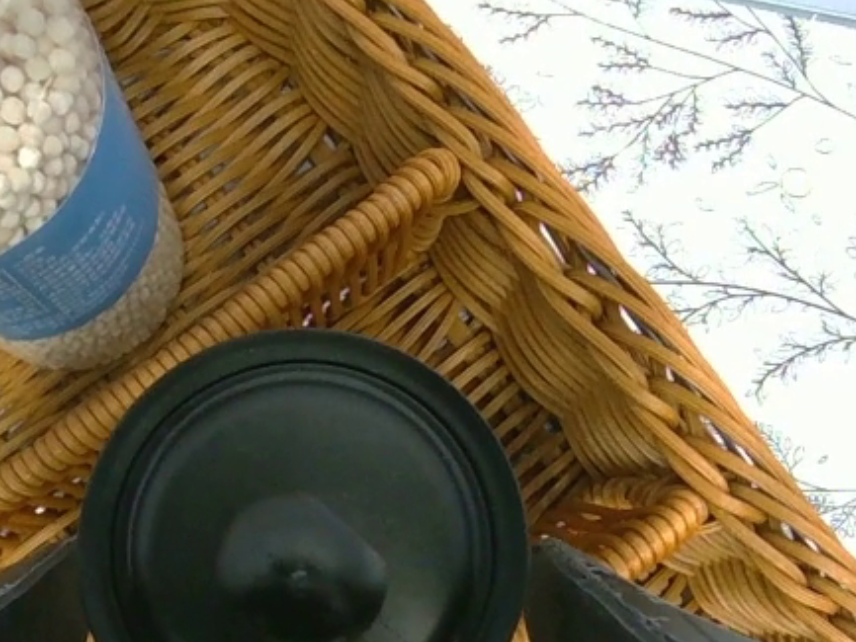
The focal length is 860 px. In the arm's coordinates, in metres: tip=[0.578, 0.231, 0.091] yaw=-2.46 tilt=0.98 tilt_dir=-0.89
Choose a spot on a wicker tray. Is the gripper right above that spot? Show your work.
Wicker tray: pixel (384, 214)
Going straight down, the gripper lands at: (304, 555)
Offset right in the picture ≈ 0.016 m
Offset up in the picture ≈ 0.068 m
Picture right, in the arm's axes = (cos(yaw), sin(yaw)) = (cos(-2.46), sin(-2.46)) = (-0.777, -0.630)
Picture up, in the arm's axes = (-sin(yaw), cos(yaw)) = (0.630, -0.777)
Move = offset right · picture right + offset up · picture up = 0.016 · (-0.777, -0.630) + 0.068 · (0.630, -0.777) = (0.030, -0.063) m
Goal = tip + move = (0.578, 0.231) + (0.030, -0.063) = (0.608, 0.168) m
Length of the move = √(0.030² + (-0.063)²) = 0.070 m
Lined up (within 0.02 m)? 0.070 ≥ 0.02, so no
